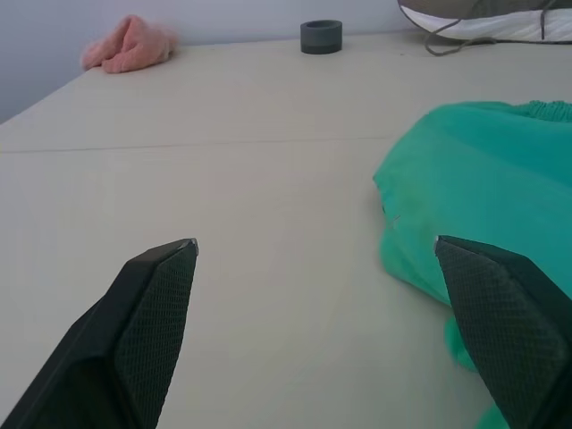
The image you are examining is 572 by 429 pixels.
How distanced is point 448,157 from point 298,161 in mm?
115

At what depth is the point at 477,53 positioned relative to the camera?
470mm

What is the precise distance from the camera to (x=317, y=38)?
1.698 feet

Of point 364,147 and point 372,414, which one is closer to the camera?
point 372,414

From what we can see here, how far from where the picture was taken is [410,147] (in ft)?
0.729

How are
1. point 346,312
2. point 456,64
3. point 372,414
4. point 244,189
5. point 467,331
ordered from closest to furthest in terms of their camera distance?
1. point 467,331
2. point 372,414
3. point 346,312
4. point 244,189
5. point 456,64

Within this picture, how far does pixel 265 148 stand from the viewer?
0.305 m

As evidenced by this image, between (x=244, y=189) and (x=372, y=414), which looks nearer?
(x=372, y=414)

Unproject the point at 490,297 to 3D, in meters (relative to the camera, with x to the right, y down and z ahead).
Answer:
(0.044, 0.018, 0.076)

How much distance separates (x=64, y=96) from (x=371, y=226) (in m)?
0.475

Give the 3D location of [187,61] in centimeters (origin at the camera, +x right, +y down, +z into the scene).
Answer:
(-15.9, -24.6, 55.6)

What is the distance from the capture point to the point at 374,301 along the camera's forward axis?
169 mm

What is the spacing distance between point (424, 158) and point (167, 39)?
19.85 inches

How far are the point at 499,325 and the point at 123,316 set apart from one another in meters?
0.074

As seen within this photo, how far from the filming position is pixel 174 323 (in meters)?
0.083

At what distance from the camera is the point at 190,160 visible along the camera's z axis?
0.300 meters

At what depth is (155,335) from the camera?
0.072 metres

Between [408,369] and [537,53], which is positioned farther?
[537,53]

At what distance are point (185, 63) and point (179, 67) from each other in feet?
0.082

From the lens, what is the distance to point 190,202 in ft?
0.820

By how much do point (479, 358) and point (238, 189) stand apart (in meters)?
0.201

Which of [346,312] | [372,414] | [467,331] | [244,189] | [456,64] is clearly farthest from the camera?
[456,64]

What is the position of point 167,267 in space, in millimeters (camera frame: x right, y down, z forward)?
(-27, 12, 81)
